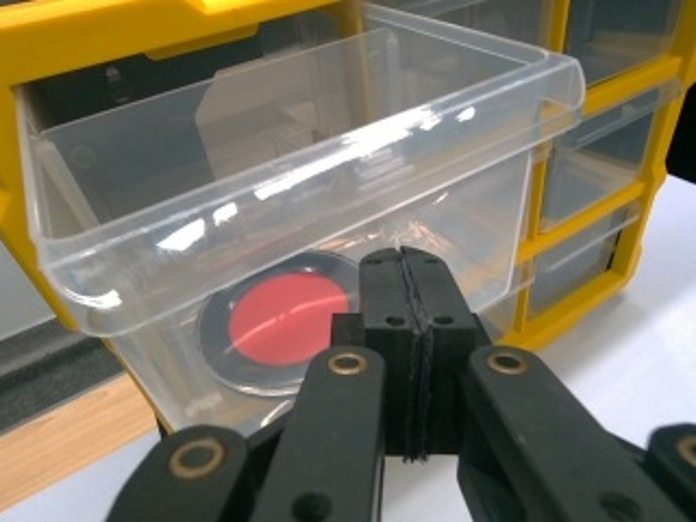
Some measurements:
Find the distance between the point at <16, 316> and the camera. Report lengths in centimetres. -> about 130.8 cm
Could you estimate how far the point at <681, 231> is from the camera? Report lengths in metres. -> about 0.497 m
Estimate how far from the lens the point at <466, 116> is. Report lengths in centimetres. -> about 9.7 cm
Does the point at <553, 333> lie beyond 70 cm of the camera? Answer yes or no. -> no
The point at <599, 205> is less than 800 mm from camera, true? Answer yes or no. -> yes
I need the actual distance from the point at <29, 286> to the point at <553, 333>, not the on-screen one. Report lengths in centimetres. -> about 137.4 cm
